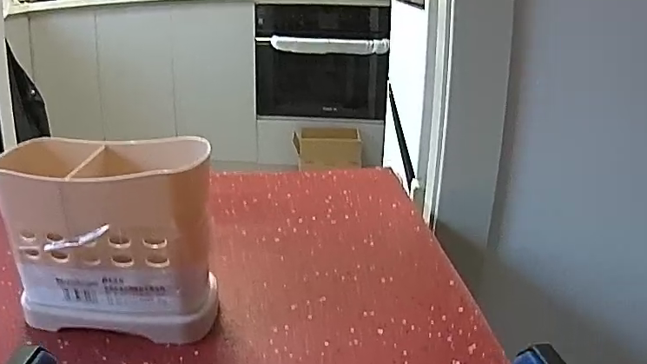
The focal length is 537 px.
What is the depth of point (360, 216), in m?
0.571
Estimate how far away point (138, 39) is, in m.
2.058
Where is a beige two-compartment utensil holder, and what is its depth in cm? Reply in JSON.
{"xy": [111, 244], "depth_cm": 34.1}
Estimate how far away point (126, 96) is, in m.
2.158
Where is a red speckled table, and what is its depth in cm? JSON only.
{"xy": [341, 344], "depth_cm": 37.1}
